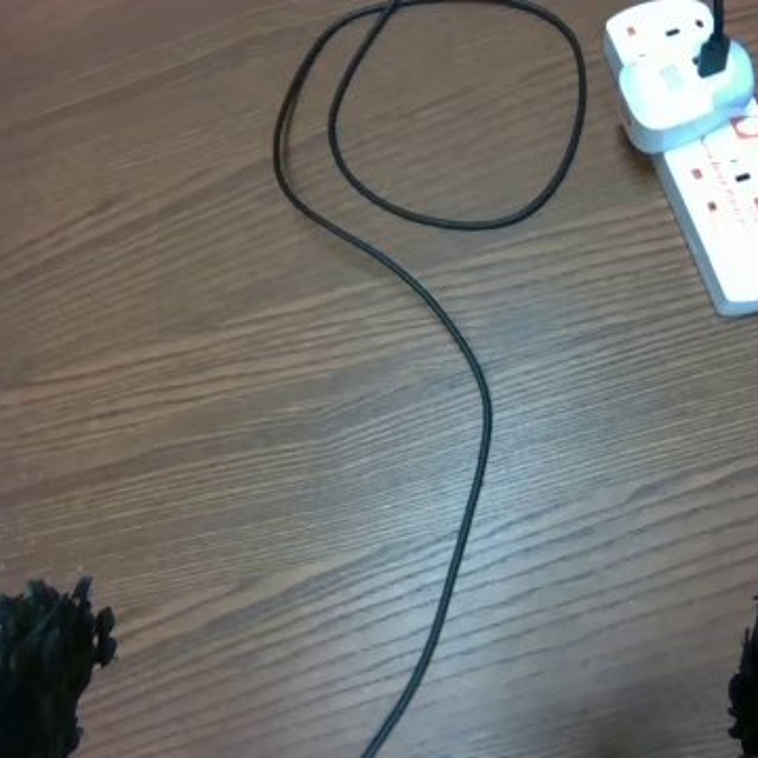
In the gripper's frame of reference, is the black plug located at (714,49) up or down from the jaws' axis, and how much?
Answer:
You'd move 79 mm up.
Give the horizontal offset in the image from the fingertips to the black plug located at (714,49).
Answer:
Should be 151 mm to the right.
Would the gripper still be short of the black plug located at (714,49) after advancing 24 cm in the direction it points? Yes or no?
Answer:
yes
